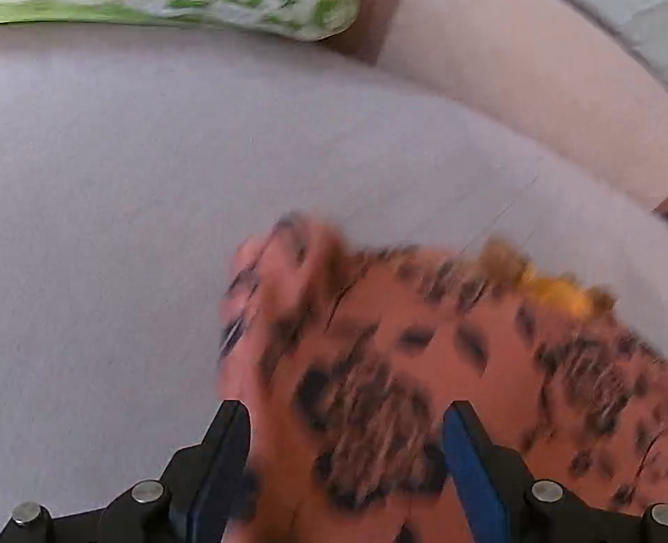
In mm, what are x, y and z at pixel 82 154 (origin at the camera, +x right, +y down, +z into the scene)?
(-173, -83, 251)

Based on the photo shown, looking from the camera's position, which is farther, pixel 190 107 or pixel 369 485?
pixel 190 107

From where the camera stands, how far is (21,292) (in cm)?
18.3

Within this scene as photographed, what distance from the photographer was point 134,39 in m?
0.36

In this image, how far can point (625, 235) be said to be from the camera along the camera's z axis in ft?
1.83

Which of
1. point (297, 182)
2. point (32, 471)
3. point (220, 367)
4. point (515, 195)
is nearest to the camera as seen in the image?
point (32, 471)

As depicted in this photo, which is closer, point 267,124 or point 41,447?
point 41,447

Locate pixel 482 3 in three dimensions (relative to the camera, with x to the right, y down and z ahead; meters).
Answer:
(0.212, -0.399, 0.513)

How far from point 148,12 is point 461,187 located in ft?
1.23

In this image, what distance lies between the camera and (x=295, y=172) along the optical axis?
1.057 ft

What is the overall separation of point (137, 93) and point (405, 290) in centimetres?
26.9

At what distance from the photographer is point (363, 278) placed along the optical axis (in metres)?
0.24

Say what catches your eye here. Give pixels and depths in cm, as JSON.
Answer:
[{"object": "pink bolster", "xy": [539, 53], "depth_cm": 55.8}, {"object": "orange-yellow frill", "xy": [553, 287], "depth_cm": 33.3}]

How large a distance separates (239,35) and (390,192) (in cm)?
27.3

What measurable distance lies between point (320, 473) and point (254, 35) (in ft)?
1.55

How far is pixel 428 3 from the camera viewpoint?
510mm

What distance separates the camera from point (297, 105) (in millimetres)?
384

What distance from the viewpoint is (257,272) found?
0.663ft
